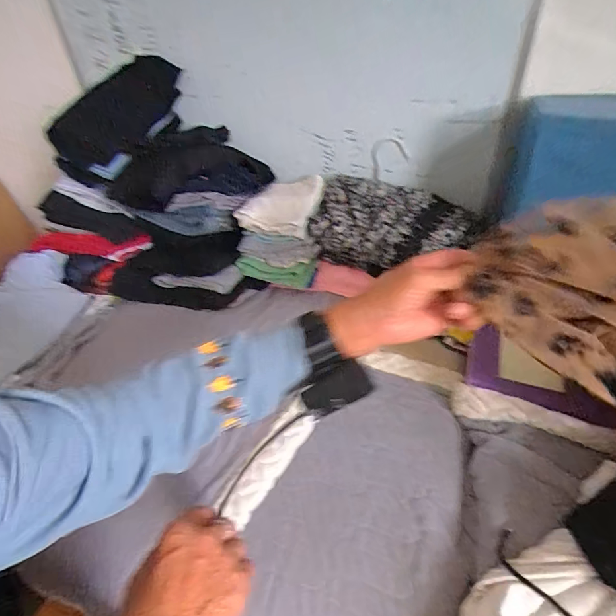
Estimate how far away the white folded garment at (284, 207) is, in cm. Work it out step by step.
Endpoints: (237, 209), (317, 208)
Real size: about 16.2 cm
Size in pixels = sqrt((317 - 237)^2 + (209 - 208)^2) = 80 px
Focal length: about 380 px
Distance = focal length * real size / size in pixels = 380 * 16.2 / 80 = 77.0 cm
